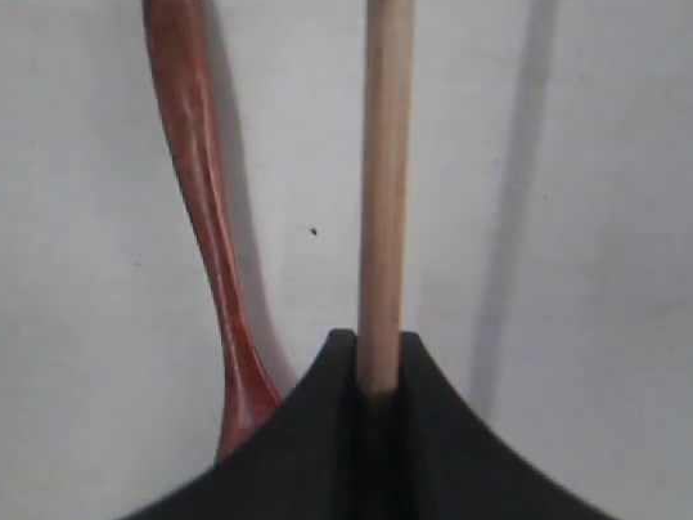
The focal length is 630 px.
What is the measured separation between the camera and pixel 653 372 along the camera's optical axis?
0.15 metres

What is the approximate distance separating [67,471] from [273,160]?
112mm

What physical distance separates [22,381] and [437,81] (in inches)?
5.75

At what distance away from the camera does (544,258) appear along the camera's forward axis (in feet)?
0.51

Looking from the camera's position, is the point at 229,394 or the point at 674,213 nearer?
the point at 674,213

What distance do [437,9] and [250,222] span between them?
71 mm

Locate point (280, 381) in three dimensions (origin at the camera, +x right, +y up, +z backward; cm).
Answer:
(-1.8, -3.3, -17.5)

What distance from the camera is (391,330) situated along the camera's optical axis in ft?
0.35

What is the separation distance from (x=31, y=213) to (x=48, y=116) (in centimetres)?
2.8

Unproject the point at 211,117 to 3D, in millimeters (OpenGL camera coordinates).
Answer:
(-34, 36, -160)

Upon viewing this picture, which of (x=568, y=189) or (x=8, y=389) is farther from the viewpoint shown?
(x=8, y=389)

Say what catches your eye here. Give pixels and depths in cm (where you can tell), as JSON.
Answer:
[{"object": "slim wooden chopstick", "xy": [386, 126]}, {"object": "glossy red spoon", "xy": [198, 152], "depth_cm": 15.9}]

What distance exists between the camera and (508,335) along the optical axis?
0.16 metres

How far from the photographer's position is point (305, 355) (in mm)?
172

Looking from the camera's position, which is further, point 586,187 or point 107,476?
point 107,476

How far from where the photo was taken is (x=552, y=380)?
0.524 ft

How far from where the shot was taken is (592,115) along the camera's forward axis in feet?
0.48

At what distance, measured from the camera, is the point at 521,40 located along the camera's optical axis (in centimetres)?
14.6
